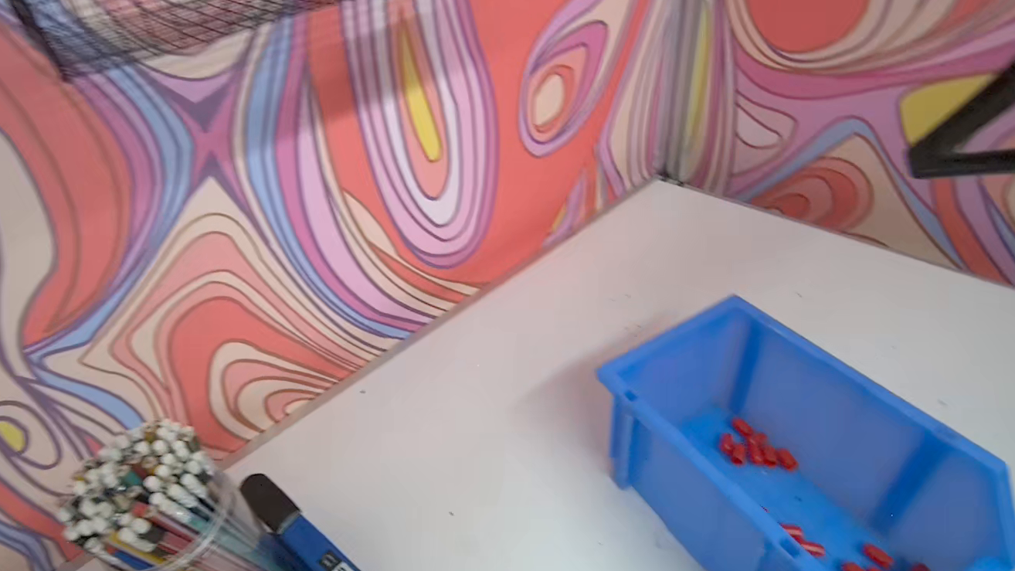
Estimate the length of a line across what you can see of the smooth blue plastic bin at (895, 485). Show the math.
Real size ≈ 17.6 cm
Edge pixels: (702, 564), (891, 394)
Size in the image = √((891 − 702)² + (564 − 394)²) = 254 px
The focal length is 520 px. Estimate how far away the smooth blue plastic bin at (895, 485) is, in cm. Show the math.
Distance = focal length × real size ÷ size in the image = 520 × 17.6 ÷ 254 = 36.0 cm
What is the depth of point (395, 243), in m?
0.63
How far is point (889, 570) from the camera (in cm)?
38.8
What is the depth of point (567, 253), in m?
0.75
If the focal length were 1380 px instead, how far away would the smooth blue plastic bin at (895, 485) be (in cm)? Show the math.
Distance = focal length × real size ÷ size in the image = 1380 × 17.6 ÷ 254 = 95.6 cm
